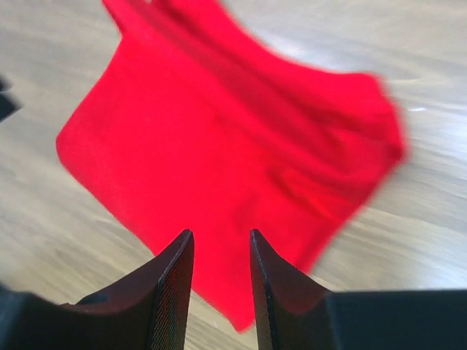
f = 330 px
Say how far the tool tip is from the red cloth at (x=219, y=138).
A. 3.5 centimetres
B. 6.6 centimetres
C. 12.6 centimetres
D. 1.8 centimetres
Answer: C.
